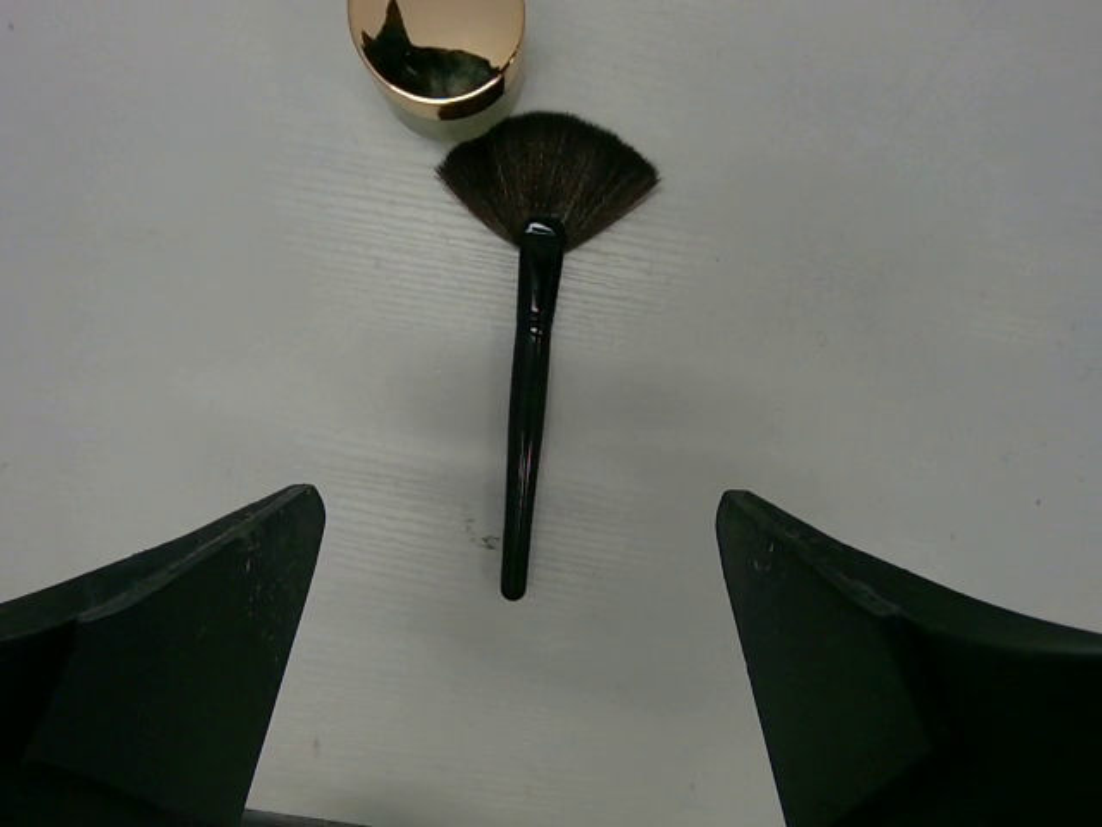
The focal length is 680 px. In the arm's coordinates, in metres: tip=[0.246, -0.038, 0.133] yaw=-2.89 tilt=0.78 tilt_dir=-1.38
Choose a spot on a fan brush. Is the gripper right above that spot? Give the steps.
Fan brush: pixel (526, 397)
Spot straight below the gripper: (513, 438)
Offset right in the picture ≈ 0.005 m
Offset up in the picture ≈ 0.015 m
Picture right, in the arm's axes = (cos(yaw), sin(yaw)) = (cos(-2.89), sin(-2.89)) = (-0.969, -0.249)
Picture up, in the arm's axes = (-sin(yaw), cos(yaw)) = (0.249, -0.969)
Move = offset right × picture right + offset up × picture up = 0.005 × (-0.969, -0.249) + 0.015 × (0.249, -0.969) = (-0.001, -0.016) m
Goal = tip + move = (0.246, -0.038) + (-0.001, -0.016) = (0.245, -0.054) m
Distance to move = √((-0.001)² + (-0.016)²) = 0.016 m
Lined up (within 0.02 m)? 0.016 < 0.02, so yes
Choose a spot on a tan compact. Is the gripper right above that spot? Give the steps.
Tan compact: pixel (434, 61)
Spot straight below the gripper: (513, 438)
Offset right in the picture ≈ -0.024 m
Offset up in the picture ≈ 0.122 m
Picture right, in the arm's axes = (cos(yaw), sin(yaw)) = (cos(-2.89), sin(-2.89)) = (-0.969, -0.249)
Picture up, in the arm's axes = (-sin(yaw), cos(yaw)) = (0.249, -0.969)
Move = offset right × picture right + offset up × picture up = -0.024 × (-0.969, -0.249) + 0.122 × (0.249, -0.969) = (0.054, -0.112) m
Goal = tip + move = (0.246, -0.038) + (0.054, -0.112) = (0.300, -0.150) m
Distance to move = √(0.054² + (-0.112)²) = 0.124 m
Lined up (within 0.02 m)? 0.124 ≥ 0.02, so no
